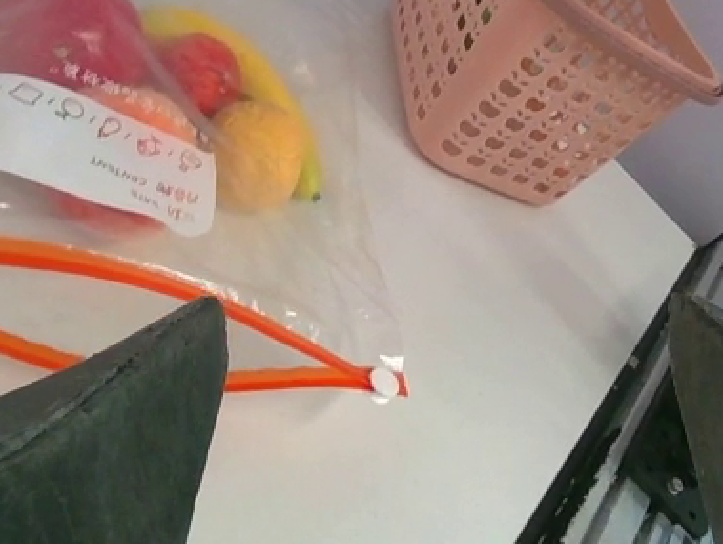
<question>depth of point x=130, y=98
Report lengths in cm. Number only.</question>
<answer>33.9</answer>
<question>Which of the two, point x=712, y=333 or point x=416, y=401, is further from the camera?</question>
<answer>point x=416, y=401</answer>
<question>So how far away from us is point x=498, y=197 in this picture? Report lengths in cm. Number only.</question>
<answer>58.8</answer>
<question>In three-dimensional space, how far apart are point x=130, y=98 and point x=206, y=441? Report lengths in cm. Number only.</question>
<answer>23.5</answer>
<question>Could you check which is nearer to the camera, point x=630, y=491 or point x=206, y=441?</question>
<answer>point x=206, y=441</answer>
